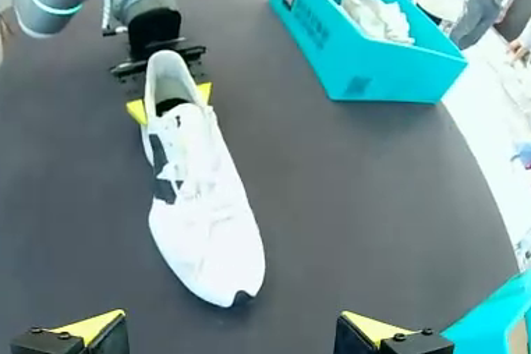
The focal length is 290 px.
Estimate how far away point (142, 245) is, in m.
0.329
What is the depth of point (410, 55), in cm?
36.8
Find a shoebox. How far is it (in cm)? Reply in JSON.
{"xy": [357, 66], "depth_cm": 38.6}
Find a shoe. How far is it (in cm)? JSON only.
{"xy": [202, 222], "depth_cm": 27.5}
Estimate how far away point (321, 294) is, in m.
0.328
